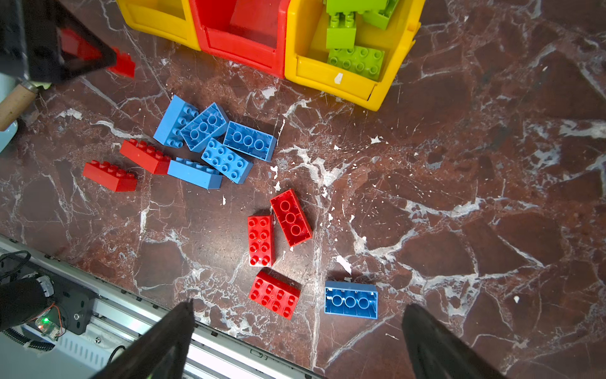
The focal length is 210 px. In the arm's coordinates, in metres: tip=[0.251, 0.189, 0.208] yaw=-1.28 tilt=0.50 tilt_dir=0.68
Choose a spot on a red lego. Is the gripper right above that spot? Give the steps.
Red lego: pixel (272, 292)
Where the gripper would land: (322, 229)
Offset right in the picture: about -0.066 m
Offset up in the picture: about -0.080 m
Picture right, in the arm's axes = (cos(yaw), sin(yaw)) = (cos(-1.28), sin(-1.28)) = (0.287, -0.958)
Picture up, in the arm's axes = (-sin(yaw), cos(yaw)) = (0.958, 0.287)
Move = offset right * picture right + offset up * picture up = -0.066 * (0.287, -0.958) + (-0.080) * (0.958, 0.287) = (-0.096, 0.040) m
New position = tip + move = (0.251, 0.189) + (-0.096, 0.040) = (0.155, 0.229) m
Distance to move = sqrt((-0.096)^2 + 0.040^2) = 0.104 m
Lined up (within 0.02 m)? 0.104 >= 0.02, so no
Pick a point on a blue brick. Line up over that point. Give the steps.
Blue brick: pixel (350, 297)
Where the gripper would land: (322, 229)
Offset right in the picture: about 0.037 m
Offset up in the picture: about -0.080 m
Picture right, in the arm's axes = (cos(yaw), sin(yaw)) = (cos(-1.28), sin(-1.28)) = (0.287, -0.958)
Picture up, in the arm's axes = (-sin(yaw), cos(yaw)) = (0.958, 0.287)
Move = offset right * picture right + offset up * picture up = 0.037 * (0.287, -0.958) + (-0.080) * (0.958, 0.287) = (-0.066, -0.058) m
New position = tip + move = (0.251, 0.189) + (-0.066, -0.058) = (0.185, 0.131) m
Distance to move = sqrt((-0.066)^2 + (-0.058)^2) = 0.088 m
Lined up to begin with (within 0.02 m)? 0.088 >= 0.02, so no
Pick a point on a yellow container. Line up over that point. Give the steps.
Yellow container: pixel (308, 70)
Where the gripper would land: (322, 229)
Offset right in the picture: about -0.013 m
Offset up in the picture: about 0.179 m
Picture right, in the arm's axes = (cos(yaw), sin(yaw)) = (cos(-1.28), sin(-1.28)) = (0.287, -0.958)
Picture up, in the arm's axes = (-sin(yaw), cos(yaw)) = (0.958, 0.287)
Move = offset right * picture right + offset up * picture up = -0.013 * (0.287, -0.958) + 0.179 * (0.958, 0.287) = (0.168, 0.064) m
New position = tip + move = (0.251, 0.189) + (0.168, 0.064) = (0.419, 0.253) m
Distance to move = sqrt(0.168^2 + 0.064^2) = 0.180 m
Lined up to begin with (within 0.02 m)? 0.180 >= 0.02, so no
